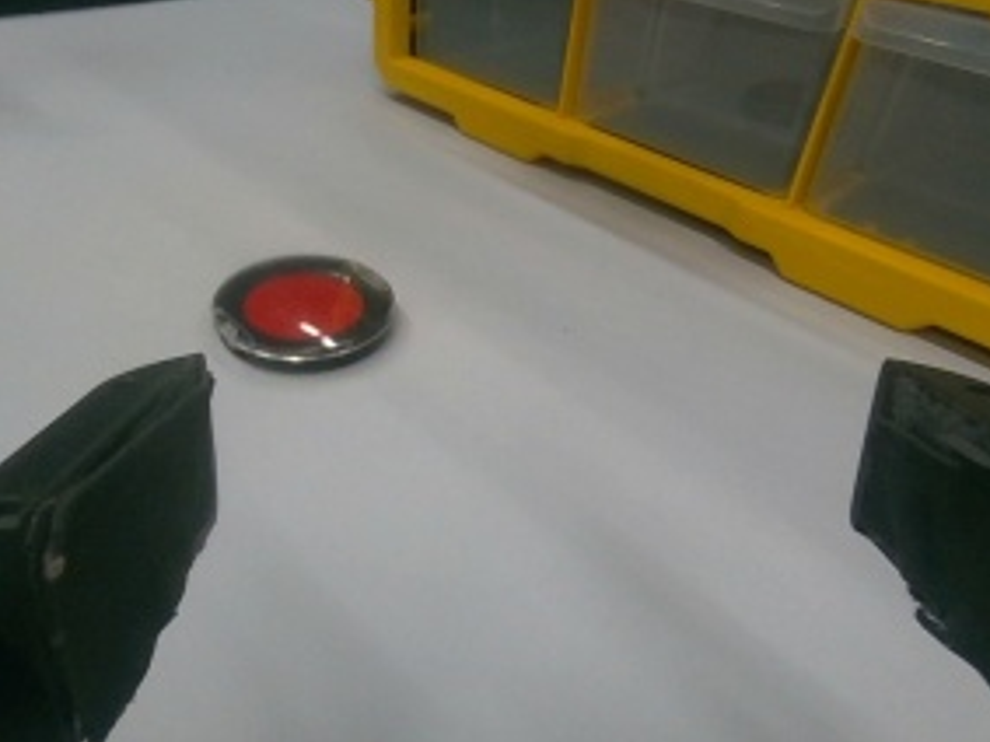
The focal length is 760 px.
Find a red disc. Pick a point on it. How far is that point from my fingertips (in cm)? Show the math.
Where the fingertips would meet: pixel (517, 397), depth: about 11.2 cm
Red disc: pixel (306, 306), depth: about 25.8 cm
Forward = object depth - fingertip depth = 25.8 - 11.2 = 14.6 cm
Right of the fingertips: about -6.0 cm
Down from the fingertips: about -2.2 cm
Straight-line distance = sqrt(forward^2 + right^2 + down^2) = sqrt(14.6^2 + (-6.0)^2 + (-2.2)^2) = 15.9 cm
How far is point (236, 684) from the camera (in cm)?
15.8
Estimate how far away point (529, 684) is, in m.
0.163
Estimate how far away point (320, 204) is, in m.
0.337
